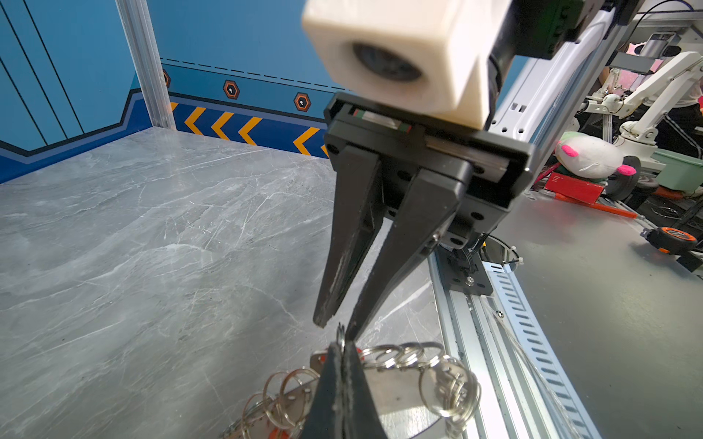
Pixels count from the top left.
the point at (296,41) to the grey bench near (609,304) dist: 75.1cm.
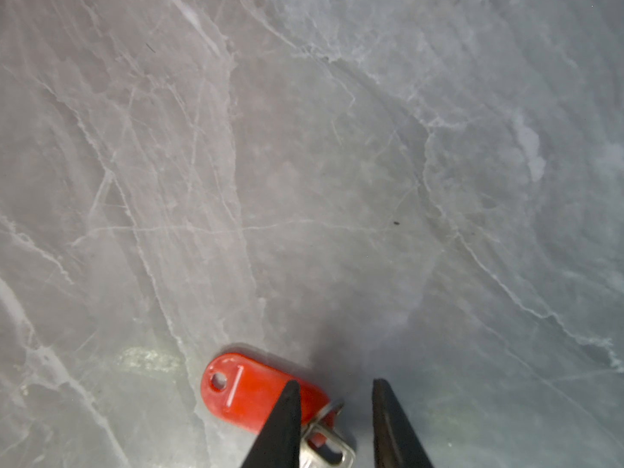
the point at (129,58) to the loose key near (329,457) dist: 16.1cm.
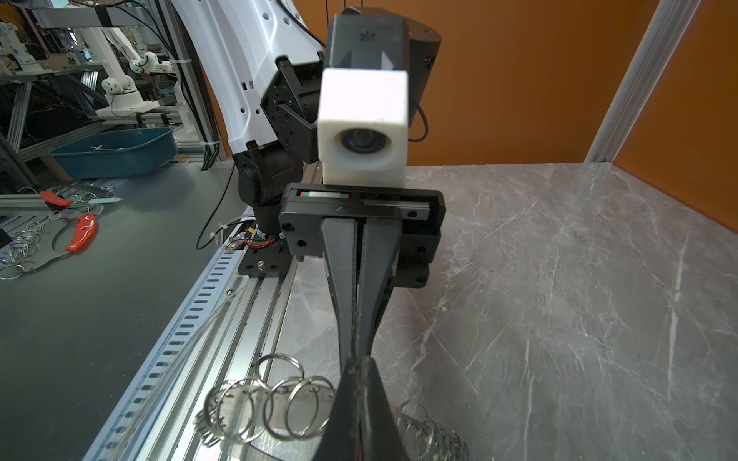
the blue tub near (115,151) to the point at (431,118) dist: 72.4cm.
